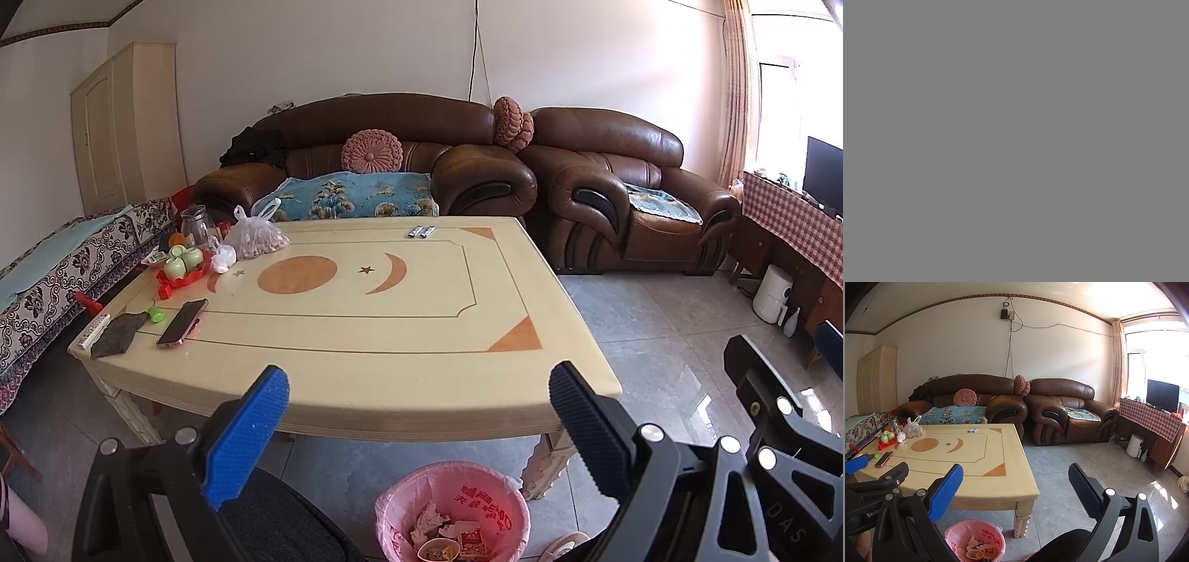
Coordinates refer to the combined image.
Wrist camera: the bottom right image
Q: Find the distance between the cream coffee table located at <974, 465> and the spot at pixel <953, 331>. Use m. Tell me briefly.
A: Straight line: 2.466m.
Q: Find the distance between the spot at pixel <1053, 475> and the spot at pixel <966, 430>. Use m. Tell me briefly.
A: Straight line: 0.873m.
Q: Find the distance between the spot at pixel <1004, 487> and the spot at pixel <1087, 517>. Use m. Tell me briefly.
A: Straight line: 0.742m.
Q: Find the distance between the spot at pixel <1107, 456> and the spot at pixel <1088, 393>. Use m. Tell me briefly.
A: Straight line: 1.252m.
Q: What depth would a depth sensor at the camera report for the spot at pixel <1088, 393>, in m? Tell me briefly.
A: 2.150m or so.
